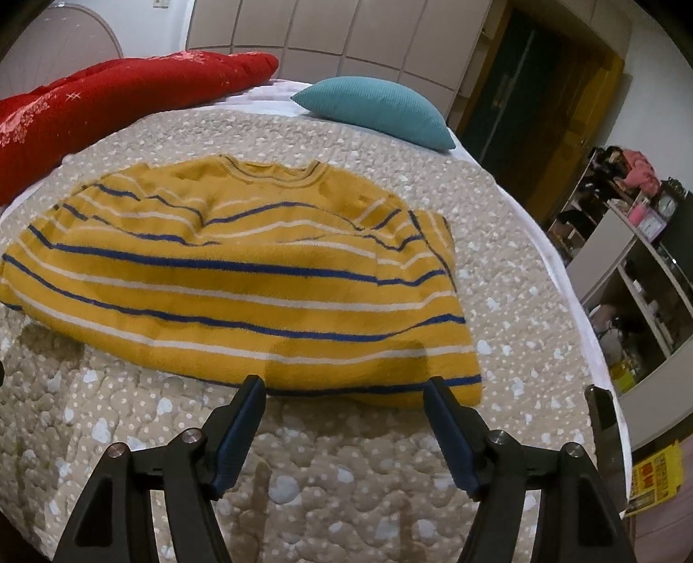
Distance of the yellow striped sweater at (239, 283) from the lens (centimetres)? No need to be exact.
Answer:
15
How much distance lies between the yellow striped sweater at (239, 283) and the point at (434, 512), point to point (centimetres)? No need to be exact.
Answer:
18
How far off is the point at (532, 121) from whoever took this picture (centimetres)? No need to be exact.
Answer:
228
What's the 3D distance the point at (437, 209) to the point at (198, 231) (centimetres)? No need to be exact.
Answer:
31
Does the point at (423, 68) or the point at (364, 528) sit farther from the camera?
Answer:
point at (423, 68)
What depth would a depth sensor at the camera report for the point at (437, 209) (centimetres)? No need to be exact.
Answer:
38
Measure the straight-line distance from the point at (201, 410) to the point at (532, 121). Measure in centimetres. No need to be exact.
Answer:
360
